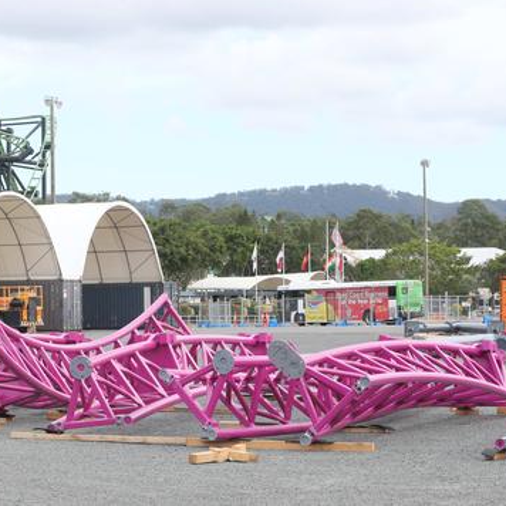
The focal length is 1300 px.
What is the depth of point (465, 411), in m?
18.17
